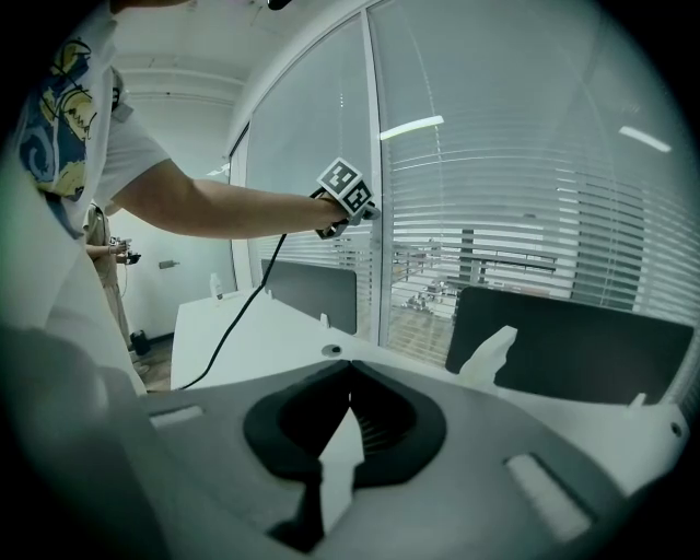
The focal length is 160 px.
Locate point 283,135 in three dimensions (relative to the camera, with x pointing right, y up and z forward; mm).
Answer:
(-406, 864, 766)

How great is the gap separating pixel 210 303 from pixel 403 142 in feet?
4.67

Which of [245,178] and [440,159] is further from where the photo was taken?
[245,178]

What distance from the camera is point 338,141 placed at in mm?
539

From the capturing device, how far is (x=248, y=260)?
1.38 meters

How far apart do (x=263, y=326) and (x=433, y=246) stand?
0.75 meters

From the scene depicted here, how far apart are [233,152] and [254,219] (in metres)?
2.49

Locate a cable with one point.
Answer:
[237,318]

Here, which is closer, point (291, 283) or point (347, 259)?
point (347, 259)

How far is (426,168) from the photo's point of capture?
377mm

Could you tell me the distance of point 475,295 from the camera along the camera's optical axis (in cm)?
32.9

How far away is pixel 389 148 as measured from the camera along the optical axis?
426 mm

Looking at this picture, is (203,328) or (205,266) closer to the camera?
(203,328)

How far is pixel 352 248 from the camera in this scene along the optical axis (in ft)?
1.90

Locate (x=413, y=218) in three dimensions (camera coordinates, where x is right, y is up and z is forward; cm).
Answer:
(17.3, 16.8, 42.7)

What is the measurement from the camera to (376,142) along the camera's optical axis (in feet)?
1.44

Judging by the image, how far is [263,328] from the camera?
67.3cm

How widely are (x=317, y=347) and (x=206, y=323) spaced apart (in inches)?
26.23
